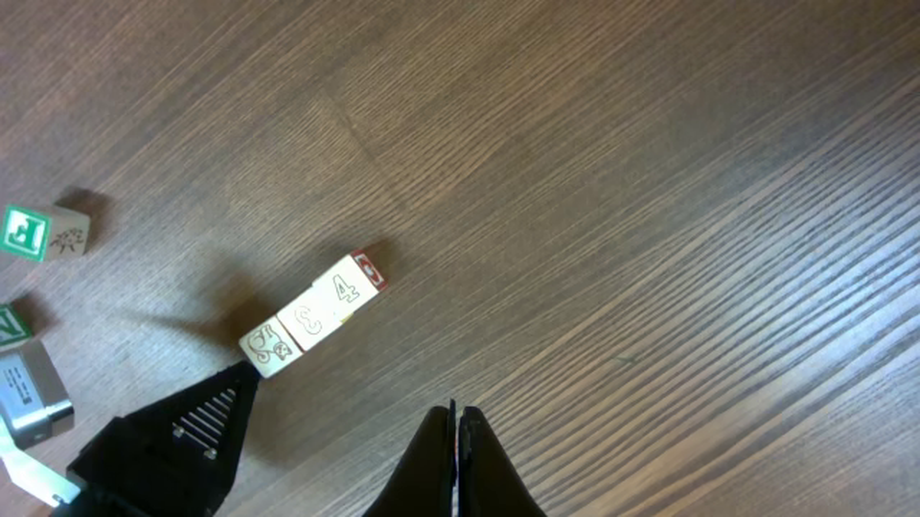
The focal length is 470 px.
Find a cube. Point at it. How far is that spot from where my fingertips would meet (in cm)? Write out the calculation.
Where the fingertips would meet: pixel (454, 428), depth ≈ 9.5 cm
Cube: pixel (46, 231), depth ≈ 28.6 cm
Ahead = object depth - fingertip depth = 28.6 - 9.5 = 19.1 cm
Right of the fingertips ≈ -25.3 cm
Down from the fingertips ≈ -5.0 cm
Total distance = √(ahead² + right² + down²) = √(19.1² + (-25.3)² + (-5.0)²) = 32.1 cm
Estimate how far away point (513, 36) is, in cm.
28.7
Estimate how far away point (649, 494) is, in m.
0.31
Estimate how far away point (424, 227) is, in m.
0.30
